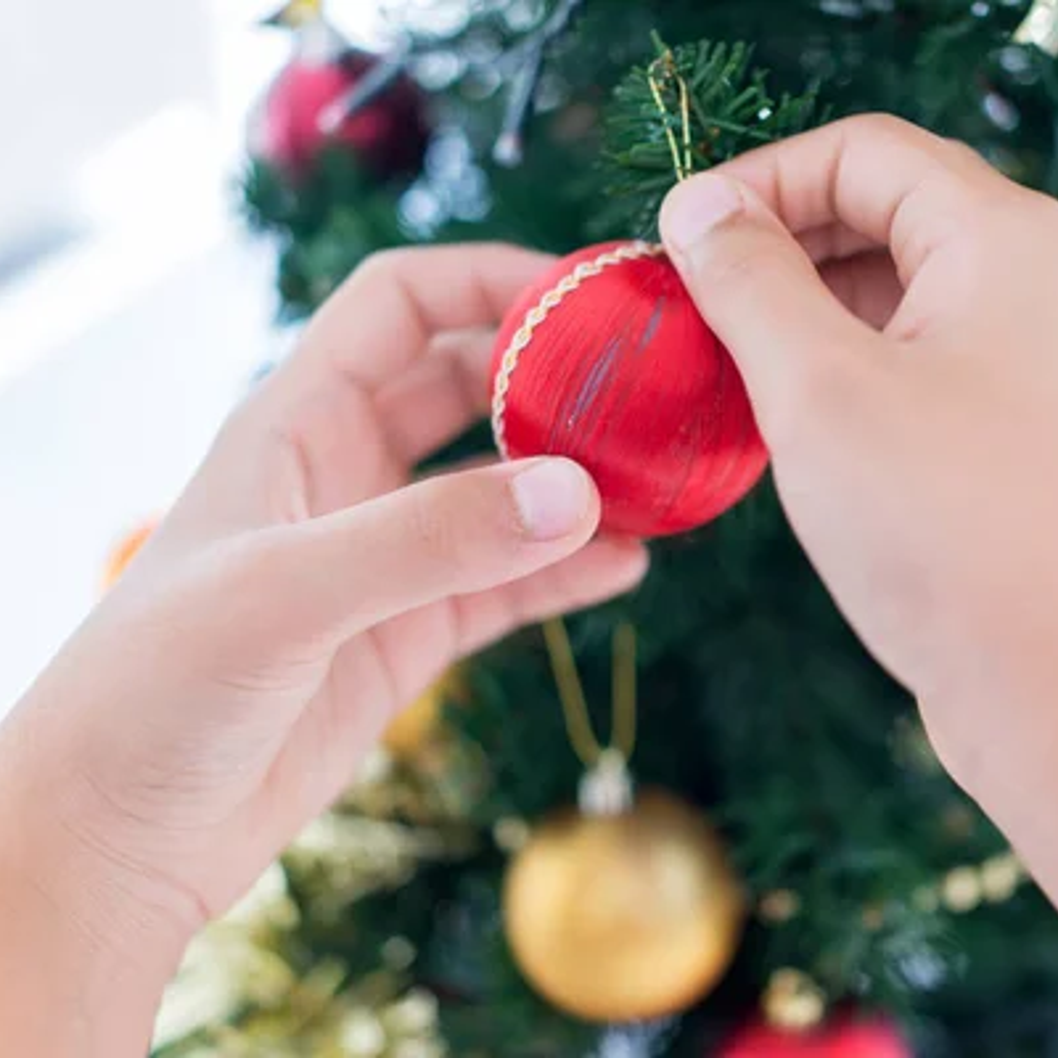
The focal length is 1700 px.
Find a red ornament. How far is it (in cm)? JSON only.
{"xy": [628, 390], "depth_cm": 28.0}
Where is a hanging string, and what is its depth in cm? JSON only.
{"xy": [580, 699], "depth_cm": 41.7}
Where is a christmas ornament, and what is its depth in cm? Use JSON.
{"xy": [620, 882], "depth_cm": 37.2}
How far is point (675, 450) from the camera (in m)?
0.285
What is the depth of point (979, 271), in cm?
27.6
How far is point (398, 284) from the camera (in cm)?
36.7
